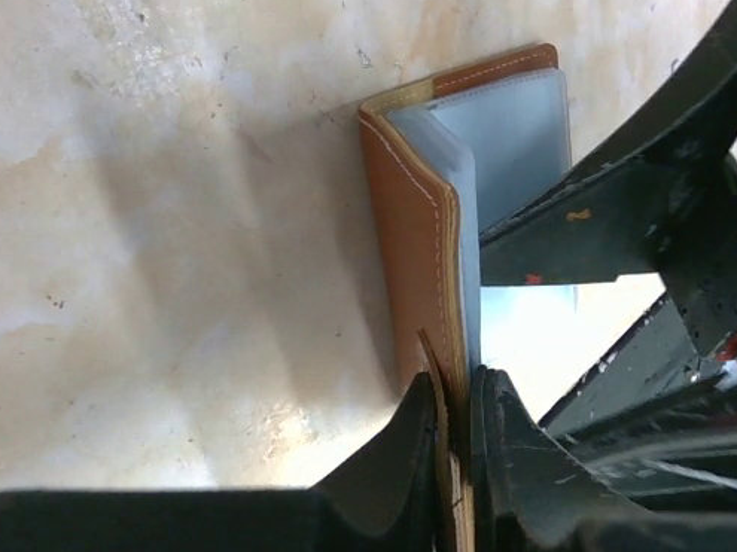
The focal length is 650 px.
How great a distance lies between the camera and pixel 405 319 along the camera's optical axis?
185mm

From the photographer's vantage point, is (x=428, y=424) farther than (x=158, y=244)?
No

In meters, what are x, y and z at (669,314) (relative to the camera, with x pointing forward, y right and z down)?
(0.357, 0.177, 0.023)

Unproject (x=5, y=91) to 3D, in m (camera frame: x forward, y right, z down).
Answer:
(0.124, -0.063, -0.032)

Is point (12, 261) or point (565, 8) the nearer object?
point (12, 261)

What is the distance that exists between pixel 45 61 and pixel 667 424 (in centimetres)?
14.3

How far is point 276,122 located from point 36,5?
5.2 centimetres

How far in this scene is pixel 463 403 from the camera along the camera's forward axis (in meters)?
0.127

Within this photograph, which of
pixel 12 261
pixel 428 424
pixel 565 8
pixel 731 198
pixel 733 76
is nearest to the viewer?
pixel 428 424

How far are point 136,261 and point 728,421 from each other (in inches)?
5.19

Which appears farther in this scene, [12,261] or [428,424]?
[12,261]

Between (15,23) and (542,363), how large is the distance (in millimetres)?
222

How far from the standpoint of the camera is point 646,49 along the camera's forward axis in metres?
0.264

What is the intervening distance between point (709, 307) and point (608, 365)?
0.140 metres

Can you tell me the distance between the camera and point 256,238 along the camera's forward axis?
164 millimetres

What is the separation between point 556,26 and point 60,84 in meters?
0.161

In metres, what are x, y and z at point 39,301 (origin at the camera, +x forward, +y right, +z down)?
(0.136, -0.064, 0.005)

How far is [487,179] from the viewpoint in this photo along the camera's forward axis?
0.204 metres

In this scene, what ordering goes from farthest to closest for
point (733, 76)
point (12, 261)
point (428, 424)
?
point (733, 76) > point (12, 261) > point (428, 424)

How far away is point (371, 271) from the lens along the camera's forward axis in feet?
0.632

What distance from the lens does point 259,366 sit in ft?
0.574

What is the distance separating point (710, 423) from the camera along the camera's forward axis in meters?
0.129

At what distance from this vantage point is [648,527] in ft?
0.113
